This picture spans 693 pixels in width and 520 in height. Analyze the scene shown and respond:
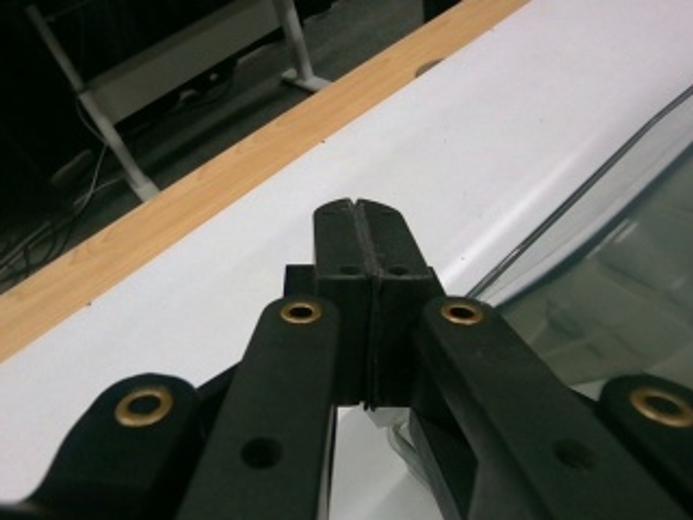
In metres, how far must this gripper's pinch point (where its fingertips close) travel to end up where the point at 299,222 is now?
0.20

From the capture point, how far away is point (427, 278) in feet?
0.29

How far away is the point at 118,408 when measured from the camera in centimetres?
5.9

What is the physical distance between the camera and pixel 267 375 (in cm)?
6.4

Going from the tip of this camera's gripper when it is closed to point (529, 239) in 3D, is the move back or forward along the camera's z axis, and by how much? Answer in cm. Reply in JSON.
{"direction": "forward", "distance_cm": 14.0}

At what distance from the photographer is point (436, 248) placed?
0.27m

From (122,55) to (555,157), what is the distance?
65.04 inches

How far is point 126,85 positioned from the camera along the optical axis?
1430mm

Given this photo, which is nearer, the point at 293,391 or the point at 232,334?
the point at 293,391

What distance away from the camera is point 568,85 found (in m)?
0.34

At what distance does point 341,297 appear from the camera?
87 mm

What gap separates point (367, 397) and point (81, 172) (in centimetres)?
192.6

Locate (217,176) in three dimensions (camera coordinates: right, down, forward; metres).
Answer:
(-0.110, -0.071, 0.394)

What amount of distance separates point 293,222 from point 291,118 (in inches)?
6.74

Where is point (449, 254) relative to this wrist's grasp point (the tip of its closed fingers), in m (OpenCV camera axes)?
(0.052, -0.005, 0.148)

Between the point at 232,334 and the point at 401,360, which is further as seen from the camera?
the point at 232,334

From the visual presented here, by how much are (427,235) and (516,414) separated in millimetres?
220

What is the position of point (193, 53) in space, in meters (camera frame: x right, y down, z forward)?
(-0.508, -0.687, 1.532)

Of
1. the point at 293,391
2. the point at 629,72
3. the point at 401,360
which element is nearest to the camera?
the point at 293,391

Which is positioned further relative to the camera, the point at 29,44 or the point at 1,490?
the point at 29,44

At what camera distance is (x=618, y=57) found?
1.172 feet

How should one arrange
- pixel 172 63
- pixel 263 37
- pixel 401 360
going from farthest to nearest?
pixel 263 37, pixel 172 63, pixel 401 360

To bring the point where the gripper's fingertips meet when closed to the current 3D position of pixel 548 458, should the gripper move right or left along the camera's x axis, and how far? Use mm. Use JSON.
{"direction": "right", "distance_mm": 18}

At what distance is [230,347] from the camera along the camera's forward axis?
0.25 meters

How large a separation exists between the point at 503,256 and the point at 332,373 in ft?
0.67

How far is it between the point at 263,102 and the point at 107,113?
0.61 metres

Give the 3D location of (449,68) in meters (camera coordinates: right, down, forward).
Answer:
(0.085, -0.159, 0.395)
